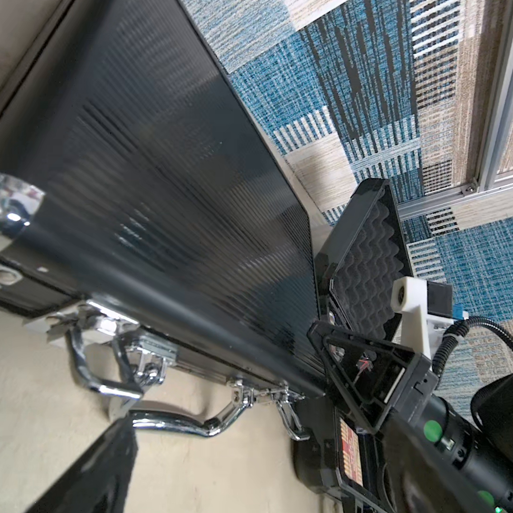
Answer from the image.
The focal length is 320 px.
Q1. How far laterally do the gripper fingers have to travel to be aligned with the chrome handle near (165, 424) in metres? Number only. Count right as positive.
A1. -0.056

Q2. please estimate depth for the latches near (97, 322)
Answer in metres. Number only.
A2. 0.119

Q3. Give the up/down error between the gripper's forward axis and the latches near (97, 322), measured in the wrist camera view. Answer in metres. Number only. Use signs: + is up.
A3. 0.012

Q4. Along the approach direction, how far must the gripper still advance to reach the chrome handle near (165, 424) in metres? Number only.
A4. 0.062

Q5. If I wanted my jaws lined up with the latches near (97, 322), how far would I slide sideways in metres? Number only. Count right as positive.
A5. -0.061

